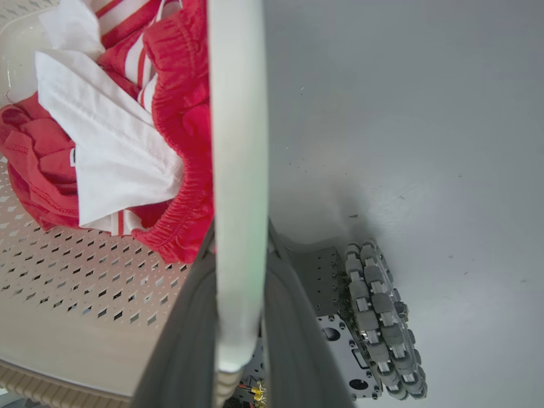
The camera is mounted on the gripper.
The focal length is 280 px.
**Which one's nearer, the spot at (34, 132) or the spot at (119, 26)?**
spot at (119, 26)

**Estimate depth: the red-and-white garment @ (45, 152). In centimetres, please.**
21.1

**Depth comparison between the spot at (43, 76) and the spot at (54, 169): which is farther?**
spot at (54, 169)

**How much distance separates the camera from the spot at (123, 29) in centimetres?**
18.6

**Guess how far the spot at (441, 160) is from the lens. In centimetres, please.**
24.5

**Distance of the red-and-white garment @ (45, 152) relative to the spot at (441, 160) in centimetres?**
33.1

